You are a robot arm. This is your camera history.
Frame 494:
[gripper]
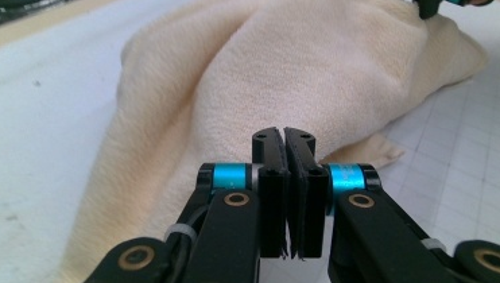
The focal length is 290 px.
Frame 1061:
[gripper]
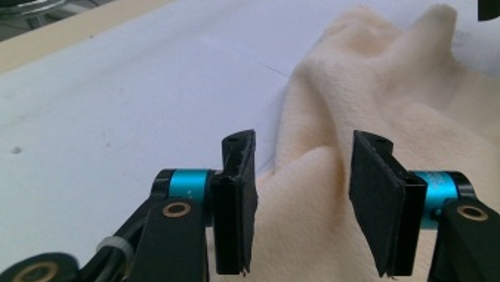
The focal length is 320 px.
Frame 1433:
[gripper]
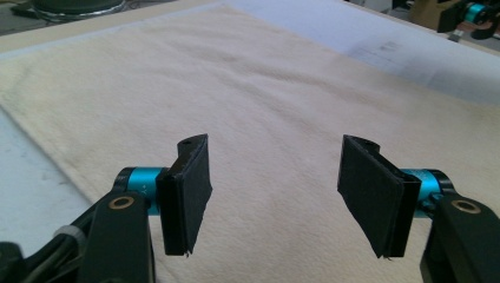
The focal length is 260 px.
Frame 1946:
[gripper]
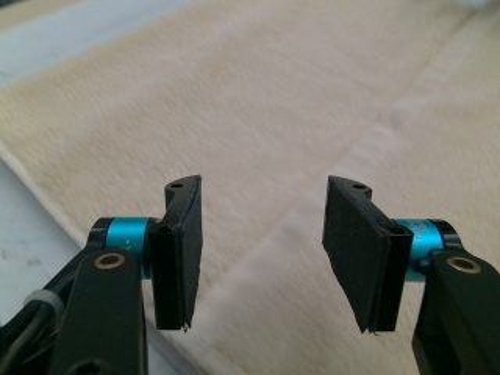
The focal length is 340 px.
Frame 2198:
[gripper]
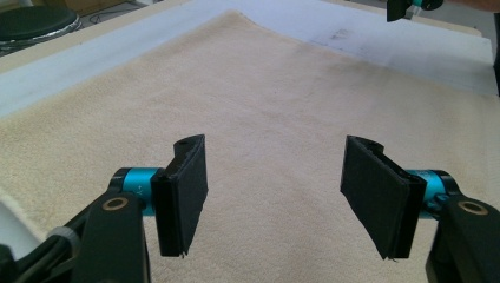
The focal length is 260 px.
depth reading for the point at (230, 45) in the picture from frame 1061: 323 mm.
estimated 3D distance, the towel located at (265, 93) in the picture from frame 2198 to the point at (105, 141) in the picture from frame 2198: 165 mm.
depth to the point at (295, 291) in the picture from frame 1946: 142 mm.
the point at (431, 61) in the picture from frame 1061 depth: 266 mm.
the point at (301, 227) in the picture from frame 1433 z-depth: 172 mm.
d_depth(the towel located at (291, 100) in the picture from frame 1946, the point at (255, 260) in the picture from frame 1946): 73 mm.
